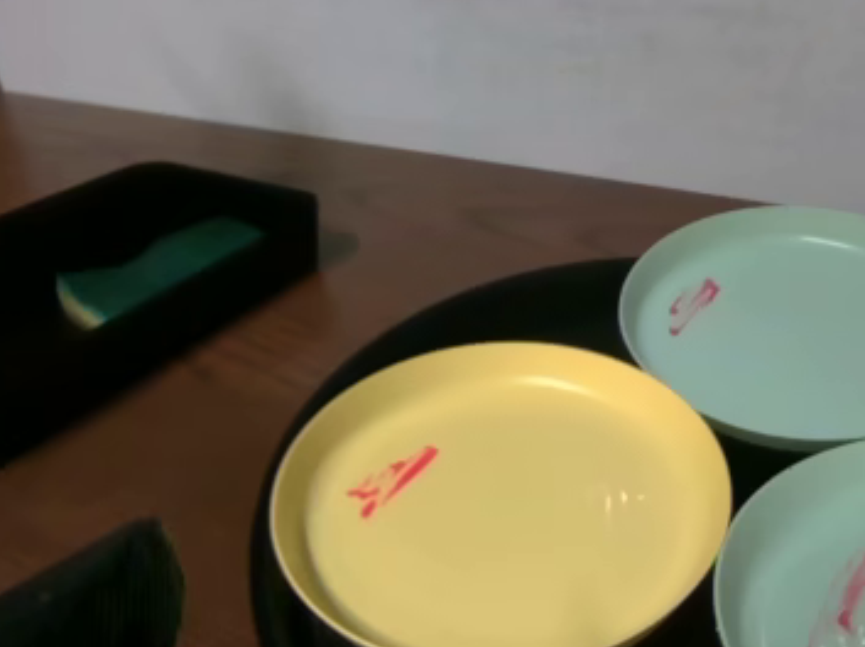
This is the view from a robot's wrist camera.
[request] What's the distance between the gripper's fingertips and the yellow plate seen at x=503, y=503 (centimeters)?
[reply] 24.9
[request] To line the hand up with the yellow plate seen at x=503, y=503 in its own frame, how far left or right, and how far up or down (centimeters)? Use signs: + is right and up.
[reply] (-1.9, -15.5)
